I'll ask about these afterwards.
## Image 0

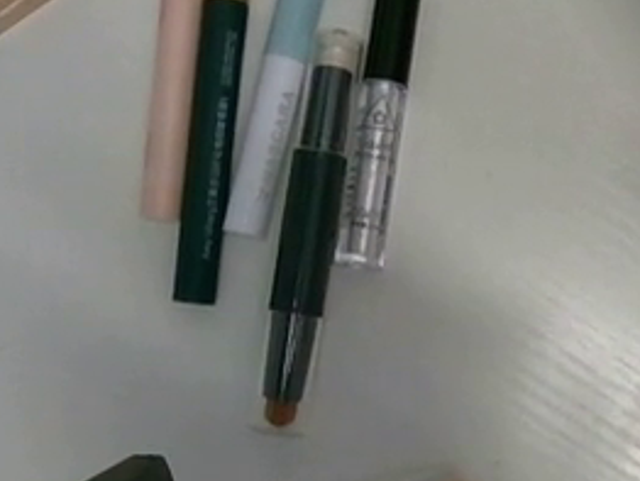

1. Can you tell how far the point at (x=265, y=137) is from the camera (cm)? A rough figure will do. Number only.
30
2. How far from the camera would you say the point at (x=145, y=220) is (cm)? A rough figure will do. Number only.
31
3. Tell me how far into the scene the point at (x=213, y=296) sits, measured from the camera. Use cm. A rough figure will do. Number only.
30
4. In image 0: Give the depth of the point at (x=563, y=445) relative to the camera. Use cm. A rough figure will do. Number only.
28
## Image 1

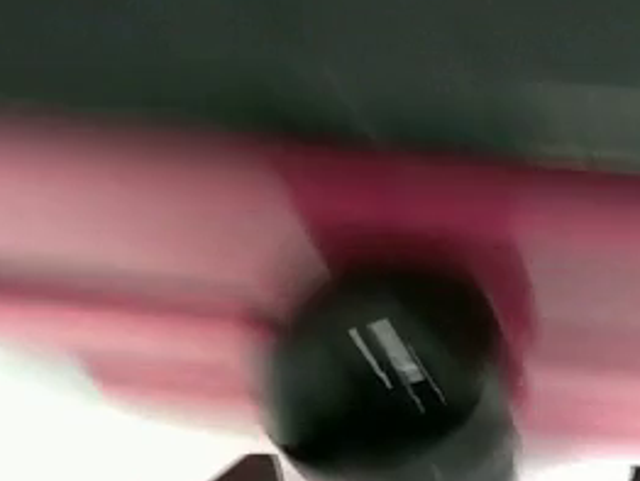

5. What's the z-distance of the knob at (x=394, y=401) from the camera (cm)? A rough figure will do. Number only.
10
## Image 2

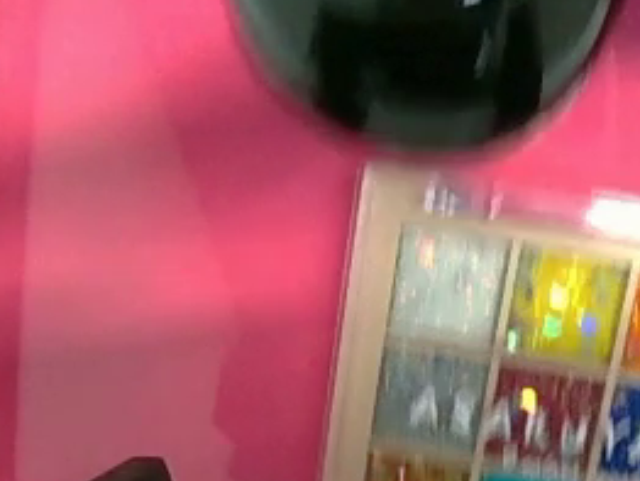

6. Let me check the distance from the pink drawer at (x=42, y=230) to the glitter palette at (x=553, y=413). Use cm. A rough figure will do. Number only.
9
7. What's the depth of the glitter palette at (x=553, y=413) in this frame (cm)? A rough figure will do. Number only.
15
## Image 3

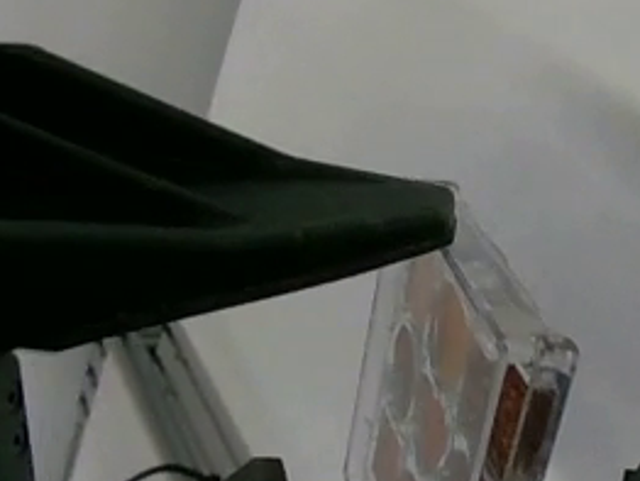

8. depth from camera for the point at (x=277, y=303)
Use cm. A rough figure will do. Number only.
55
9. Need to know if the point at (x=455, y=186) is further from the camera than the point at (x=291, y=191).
yep
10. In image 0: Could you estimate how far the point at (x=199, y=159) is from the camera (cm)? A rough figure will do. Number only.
30
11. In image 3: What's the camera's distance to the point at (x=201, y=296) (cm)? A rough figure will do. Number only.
14
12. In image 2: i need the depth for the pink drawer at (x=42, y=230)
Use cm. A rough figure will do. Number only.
17
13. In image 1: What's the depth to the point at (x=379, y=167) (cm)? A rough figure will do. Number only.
9
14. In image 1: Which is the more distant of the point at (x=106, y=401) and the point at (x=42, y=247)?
point at (x=106, y=401)
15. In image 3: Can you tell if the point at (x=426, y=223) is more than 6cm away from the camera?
yep
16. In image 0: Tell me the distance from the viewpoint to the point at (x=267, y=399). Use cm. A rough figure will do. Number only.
29
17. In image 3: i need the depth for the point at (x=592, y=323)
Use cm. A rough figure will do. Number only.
34
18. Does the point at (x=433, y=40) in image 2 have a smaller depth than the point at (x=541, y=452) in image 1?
yep
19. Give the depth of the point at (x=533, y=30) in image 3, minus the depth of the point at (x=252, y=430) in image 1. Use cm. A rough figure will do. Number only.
12
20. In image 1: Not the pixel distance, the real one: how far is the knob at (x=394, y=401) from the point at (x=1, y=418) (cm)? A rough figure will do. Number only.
21
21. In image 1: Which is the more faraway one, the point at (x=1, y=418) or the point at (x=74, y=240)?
point at (x=1, y=418)
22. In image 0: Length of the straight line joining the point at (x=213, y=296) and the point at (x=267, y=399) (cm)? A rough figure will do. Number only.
4
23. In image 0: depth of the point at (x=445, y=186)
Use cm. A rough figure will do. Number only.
29
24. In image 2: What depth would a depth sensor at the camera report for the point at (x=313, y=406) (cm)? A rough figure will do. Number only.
16
